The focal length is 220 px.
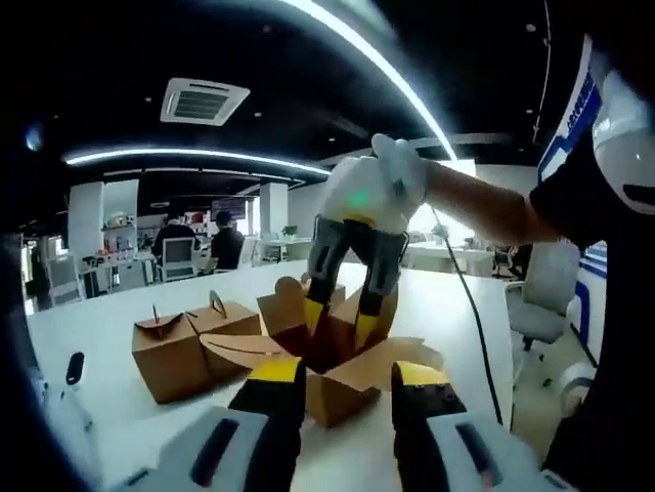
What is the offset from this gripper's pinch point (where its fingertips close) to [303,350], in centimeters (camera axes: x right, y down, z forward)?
(-5.0, 6.3, 14.0)

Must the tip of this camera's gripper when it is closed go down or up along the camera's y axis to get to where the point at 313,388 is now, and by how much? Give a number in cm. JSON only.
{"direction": "down", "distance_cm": 6.6}

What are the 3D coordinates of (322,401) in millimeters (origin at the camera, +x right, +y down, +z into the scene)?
(-19, 129, 172)

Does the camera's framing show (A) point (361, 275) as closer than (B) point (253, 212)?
Yes

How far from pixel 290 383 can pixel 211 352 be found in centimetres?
22.5

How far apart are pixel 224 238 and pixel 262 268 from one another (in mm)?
1381

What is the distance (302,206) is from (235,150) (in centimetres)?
273.1

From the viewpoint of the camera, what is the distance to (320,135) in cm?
337.7

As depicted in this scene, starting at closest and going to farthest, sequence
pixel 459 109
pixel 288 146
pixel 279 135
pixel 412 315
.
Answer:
pixel 412 315, pixel 459 109, pixel 279 135, pixel 288 146

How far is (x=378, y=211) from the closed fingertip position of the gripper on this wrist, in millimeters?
95

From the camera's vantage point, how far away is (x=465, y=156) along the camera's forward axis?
3638 millimetres

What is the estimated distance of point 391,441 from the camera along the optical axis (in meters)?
0.157

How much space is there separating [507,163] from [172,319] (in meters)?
5.219

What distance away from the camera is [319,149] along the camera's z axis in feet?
13.066

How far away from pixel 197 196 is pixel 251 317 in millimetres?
6375

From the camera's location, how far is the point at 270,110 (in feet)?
7.603

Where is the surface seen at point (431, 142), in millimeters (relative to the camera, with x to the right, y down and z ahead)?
(1651, -2256, 3381)

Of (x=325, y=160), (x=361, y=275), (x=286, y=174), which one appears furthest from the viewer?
(x=286, y=174)

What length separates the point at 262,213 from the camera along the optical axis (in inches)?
224.22

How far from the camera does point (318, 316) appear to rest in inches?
8.71

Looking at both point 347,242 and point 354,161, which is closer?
point 354,161

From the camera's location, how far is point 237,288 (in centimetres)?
73.3

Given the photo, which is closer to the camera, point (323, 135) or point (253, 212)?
point (323, 135)

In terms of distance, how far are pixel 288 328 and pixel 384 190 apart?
19.4cm

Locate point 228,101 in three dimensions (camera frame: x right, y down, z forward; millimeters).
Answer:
(-1246, -1741, 1602)

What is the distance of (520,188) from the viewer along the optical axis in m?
3.058

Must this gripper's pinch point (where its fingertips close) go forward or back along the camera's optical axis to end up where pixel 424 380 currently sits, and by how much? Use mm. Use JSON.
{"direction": "back", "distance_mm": 44}
